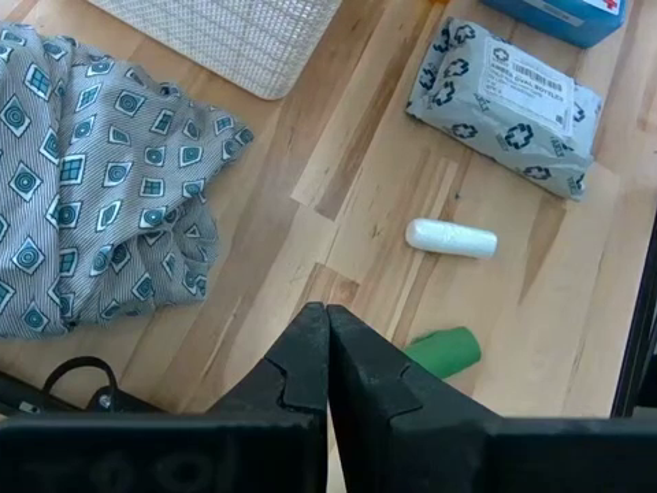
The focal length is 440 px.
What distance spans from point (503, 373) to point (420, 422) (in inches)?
15.44

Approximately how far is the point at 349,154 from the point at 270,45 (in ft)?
0.417

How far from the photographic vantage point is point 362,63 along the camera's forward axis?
434 millimetres

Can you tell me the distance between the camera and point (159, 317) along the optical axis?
33.1 centimetres

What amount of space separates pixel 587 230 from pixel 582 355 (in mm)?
126

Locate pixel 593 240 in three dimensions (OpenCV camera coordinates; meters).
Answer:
(0.267, -0.006, 0.472)

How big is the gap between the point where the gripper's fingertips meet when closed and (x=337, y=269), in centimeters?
27.4

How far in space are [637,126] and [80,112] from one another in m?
0.566

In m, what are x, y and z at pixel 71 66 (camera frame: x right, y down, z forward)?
(-0.176, -0.124, 0.289)

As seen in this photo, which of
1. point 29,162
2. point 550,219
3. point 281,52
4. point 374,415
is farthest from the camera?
point 550,219

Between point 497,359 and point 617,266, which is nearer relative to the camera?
point 497,359

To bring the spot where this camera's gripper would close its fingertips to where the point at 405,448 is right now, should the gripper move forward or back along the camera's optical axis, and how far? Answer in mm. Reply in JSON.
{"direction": "back", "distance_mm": 55}

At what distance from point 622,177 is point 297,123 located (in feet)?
1.177

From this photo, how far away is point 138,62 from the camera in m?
0.366

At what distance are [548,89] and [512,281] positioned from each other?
185 mm

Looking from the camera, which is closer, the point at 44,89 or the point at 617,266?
the point at 44,89

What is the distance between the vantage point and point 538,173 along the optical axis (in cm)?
44.2

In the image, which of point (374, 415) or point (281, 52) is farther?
point (281, 52)

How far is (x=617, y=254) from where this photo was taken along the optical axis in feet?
1.567

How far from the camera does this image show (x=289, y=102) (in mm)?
402

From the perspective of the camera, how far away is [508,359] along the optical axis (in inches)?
16.32

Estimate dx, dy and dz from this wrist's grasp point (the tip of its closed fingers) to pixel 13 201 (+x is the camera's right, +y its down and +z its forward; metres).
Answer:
(-0.184, -0.046, 0.131)

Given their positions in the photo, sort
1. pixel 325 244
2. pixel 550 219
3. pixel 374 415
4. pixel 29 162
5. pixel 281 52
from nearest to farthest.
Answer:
pixel 374 415, pixel 29 162, pixel 281 52, pixel 325 244, pixel 550 219

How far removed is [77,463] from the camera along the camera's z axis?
3.5 centimetres

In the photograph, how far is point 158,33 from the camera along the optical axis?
360mm

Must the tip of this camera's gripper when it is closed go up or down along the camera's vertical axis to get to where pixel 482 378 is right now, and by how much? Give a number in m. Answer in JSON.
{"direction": "down", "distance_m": 0.097}

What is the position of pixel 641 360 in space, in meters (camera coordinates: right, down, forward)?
(0.303, 0.111, 0.455)
